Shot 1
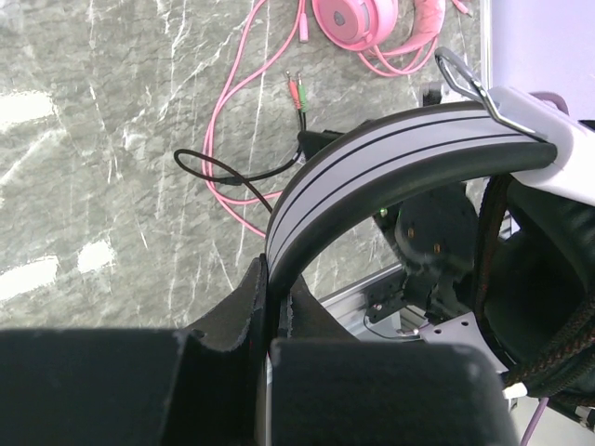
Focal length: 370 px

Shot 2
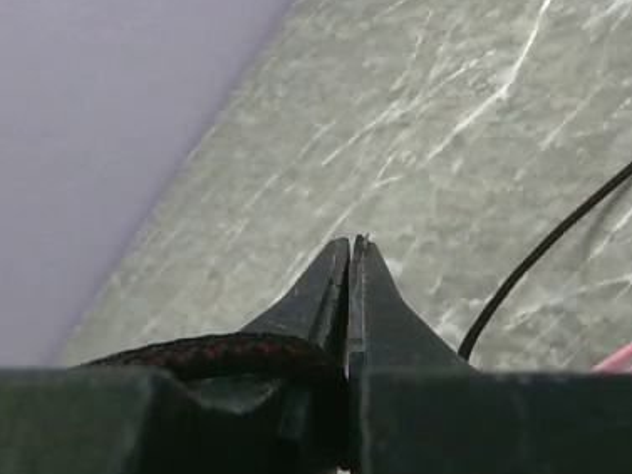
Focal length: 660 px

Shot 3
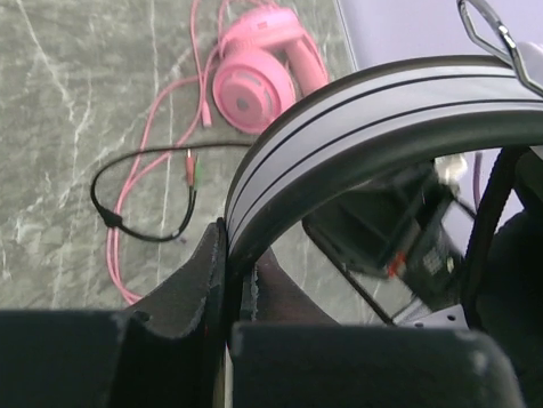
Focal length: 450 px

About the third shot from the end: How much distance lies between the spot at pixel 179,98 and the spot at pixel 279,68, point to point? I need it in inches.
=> 5.1
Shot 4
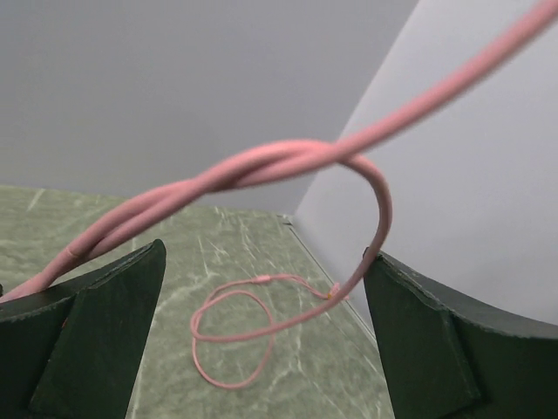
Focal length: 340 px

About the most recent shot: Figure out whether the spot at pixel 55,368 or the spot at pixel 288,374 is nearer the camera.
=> spot at pixel 55,368
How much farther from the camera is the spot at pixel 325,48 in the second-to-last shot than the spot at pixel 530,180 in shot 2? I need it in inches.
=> 15.7
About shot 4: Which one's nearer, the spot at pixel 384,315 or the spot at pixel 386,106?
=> spot at pixel 384,315
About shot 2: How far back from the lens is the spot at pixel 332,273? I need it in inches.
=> 4.7
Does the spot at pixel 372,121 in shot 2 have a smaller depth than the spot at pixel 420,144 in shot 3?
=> No
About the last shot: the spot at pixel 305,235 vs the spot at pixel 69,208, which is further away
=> spot at pixel 305,235
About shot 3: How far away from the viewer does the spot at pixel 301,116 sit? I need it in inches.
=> 4.3
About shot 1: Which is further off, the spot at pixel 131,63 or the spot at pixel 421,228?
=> spot at pixel 131,63
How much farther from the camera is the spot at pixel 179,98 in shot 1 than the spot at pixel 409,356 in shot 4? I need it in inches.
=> 12.3
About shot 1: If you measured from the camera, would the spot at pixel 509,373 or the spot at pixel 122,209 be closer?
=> spot at pixel 509,373
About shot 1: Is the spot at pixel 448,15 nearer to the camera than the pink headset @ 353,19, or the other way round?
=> pink headset @ 353,19
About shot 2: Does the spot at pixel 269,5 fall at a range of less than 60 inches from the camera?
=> Yes
